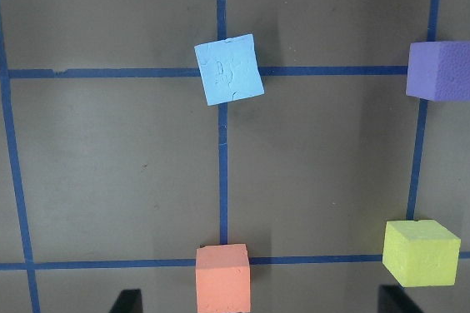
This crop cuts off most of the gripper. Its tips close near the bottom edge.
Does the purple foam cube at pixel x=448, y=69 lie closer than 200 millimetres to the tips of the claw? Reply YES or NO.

NO.

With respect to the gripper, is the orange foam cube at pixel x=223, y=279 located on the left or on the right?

left

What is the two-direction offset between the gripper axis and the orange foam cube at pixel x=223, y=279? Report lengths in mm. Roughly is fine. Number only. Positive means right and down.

(-19, 106)

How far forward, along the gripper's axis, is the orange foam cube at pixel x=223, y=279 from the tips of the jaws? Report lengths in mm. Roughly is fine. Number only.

267

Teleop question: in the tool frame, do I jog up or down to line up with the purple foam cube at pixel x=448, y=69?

up

